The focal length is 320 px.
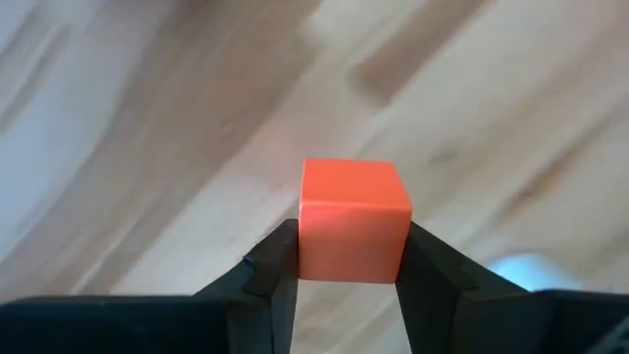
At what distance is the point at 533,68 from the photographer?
0.453 feet

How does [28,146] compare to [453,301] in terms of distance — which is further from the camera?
[28,146]

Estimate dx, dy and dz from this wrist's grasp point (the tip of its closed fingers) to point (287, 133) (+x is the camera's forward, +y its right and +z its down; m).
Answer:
(0.017, -0.022, -0.038)

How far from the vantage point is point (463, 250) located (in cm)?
18.3

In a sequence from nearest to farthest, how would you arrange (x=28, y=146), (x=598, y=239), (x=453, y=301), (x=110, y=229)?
(x=453, y=301)
(x=28, y=146)
(x=110, y=229)
(x=598, y=239)

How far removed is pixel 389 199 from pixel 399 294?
27mm

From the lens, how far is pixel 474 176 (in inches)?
6.25

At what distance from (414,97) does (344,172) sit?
2.08 inches

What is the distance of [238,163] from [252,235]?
1.42 inches

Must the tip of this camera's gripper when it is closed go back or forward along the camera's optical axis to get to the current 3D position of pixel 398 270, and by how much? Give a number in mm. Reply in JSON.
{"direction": "back", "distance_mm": 20}

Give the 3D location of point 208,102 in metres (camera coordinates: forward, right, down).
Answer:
(0.115, -0.039, -0.028)

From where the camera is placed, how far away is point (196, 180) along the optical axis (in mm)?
127

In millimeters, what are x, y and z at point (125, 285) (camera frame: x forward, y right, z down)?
(141, -86, 47)

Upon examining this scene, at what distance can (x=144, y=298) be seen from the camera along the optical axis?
0.036 metres

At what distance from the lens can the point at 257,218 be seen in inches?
5.56

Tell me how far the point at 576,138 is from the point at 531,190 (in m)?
0.034

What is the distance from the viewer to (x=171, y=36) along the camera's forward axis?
0.103 meters

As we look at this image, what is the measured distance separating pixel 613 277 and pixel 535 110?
0.181 m

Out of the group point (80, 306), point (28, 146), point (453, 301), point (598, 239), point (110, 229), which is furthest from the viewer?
point (598, 239)

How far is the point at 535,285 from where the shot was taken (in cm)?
21.0

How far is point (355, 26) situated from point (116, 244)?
0.128m

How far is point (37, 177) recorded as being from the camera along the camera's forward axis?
0.369ft

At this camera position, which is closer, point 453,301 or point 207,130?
point 453,301

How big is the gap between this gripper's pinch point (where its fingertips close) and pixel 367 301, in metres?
0.092

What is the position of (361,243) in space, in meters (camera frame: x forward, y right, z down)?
(0.090, 0.013, 0.018)

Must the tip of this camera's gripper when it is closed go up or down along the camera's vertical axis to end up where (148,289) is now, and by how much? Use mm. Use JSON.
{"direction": "down", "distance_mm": 31}

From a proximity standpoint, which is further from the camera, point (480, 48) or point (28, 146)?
point (480, 48)
